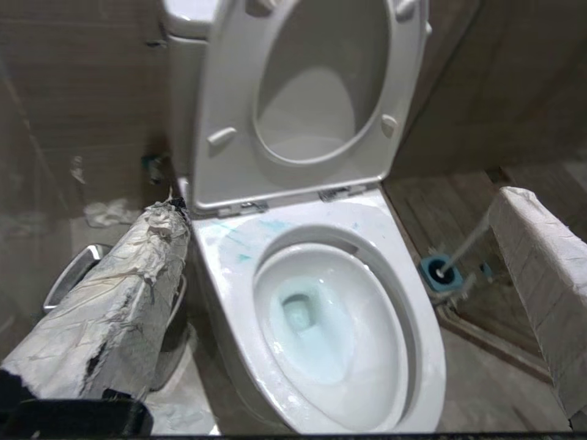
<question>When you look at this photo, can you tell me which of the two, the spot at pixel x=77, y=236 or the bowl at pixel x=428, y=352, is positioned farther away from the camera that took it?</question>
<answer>spot at pixel x=77, y=236</answer>
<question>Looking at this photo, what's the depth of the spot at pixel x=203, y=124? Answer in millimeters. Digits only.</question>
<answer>589</answer>
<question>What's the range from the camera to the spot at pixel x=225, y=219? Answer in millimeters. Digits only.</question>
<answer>753</answer>
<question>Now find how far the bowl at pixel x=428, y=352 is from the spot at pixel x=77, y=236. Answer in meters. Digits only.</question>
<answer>0.978</answer>
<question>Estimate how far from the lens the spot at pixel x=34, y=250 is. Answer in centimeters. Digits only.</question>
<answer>77.5</answer>
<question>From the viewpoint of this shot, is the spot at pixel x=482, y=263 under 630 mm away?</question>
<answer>no</answer>
